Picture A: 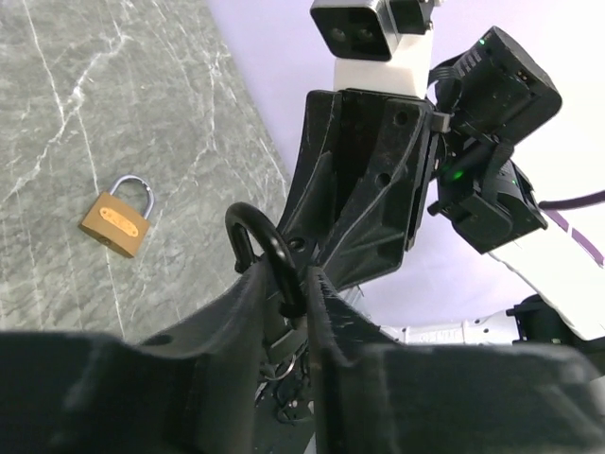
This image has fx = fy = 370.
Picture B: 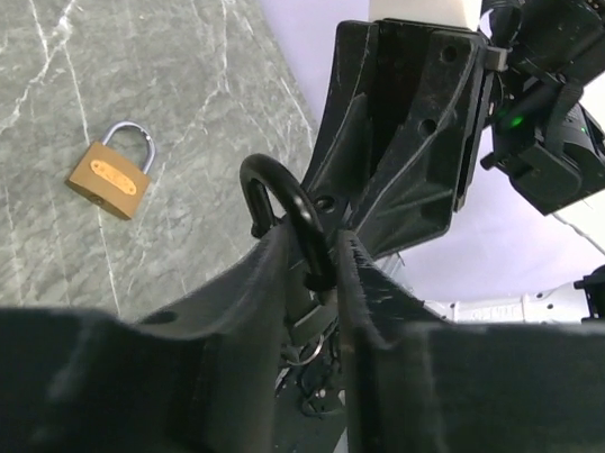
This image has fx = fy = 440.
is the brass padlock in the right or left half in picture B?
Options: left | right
left
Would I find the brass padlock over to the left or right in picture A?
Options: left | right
left
